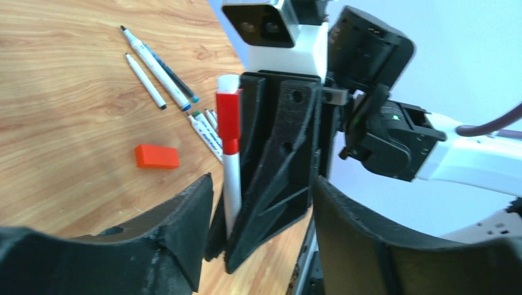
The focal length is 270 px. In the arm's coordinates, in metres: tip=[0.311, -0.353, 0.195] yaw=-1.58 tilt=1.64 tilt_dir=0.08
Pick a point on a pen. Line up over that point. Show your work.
Pen: pixel (136, 44)
Where the gripper would land: (241, 191)
Gap right in the image: about -0.080 m
Gap up in the image: about 0.260 m
Image right, in the arm's axes = (cos(yaw), sin(yaw)) = (cos(-1.58), sin(-1.58)) = (-0.009, -1.000)
Image up, in the arm's axes = (-sin(yaw), cos(yaw)) = (1.000, -0.009)
Move = gap right * image right + gap up * image up = -0.080 * (-0.009, -1.000) + 0.260 * (1.000, -0.009) = (0.261, 0.078) m
New position = tip + move = (0.311, -0.353) + (0.261, 0.078) = (0.572, -0.275) m
Length of the move = sqrt(0.261^2 + 0.078^2) = 0.272 m
Lined up before the move (within 0.02 m)? 0.272 >= 0.02, so no
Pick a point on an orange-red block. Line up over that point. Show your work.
Orange-red block: pixel (154, 156)
Where the gripper would land: (241, 191)
Gap right in the image: about 0.004 m
Gap up in the image: about 0.119 m
Image right, in the arm's axes = (cos(yaw), sin(yaw)) = (cos(-1.58), sin(-1.58)) = (-0.009, -1.000)
Image up, in the arm's axes = (-sin(yaw), cos(yaw)) = (1.000, -0.009)
Move = gap right * image right + gap up * image up = 0.004 * (-0.009, -1.000) + 0.119 * (1.000, -0.009) = (0.119, -0.005) m
New position = tip + move = (0.311, -0.353) + (0.119, -0.005) = (0.430, -0.358) m
Length of the move = sqrt(0.119^2 + (-0.005)^2) = 0.119 m
Lined up before the move (within 0.02 m)? 0.119 >= 0.02, so no
